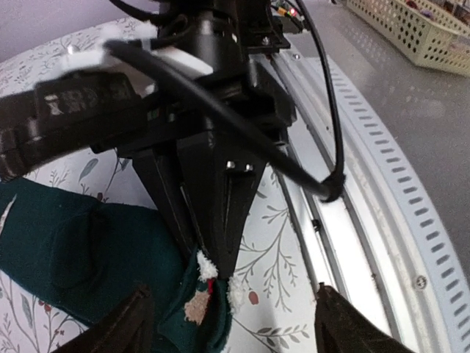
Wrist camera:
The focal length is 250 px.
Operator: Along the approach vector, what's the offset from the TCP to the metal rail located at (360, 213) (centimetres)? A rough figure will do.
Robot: 8 cm
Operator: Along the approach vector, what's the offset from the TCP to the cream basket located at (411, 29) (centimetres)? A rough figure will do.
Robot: 29 cm
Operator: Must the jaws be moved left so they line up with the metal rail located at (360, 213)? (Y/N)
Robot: N
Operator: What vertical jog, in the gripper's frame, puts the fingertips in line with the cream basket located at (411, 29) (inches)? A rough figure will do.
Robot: up 7 in
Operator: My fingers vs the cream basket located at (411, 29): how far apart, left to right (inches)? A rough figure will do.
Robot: right 11 in
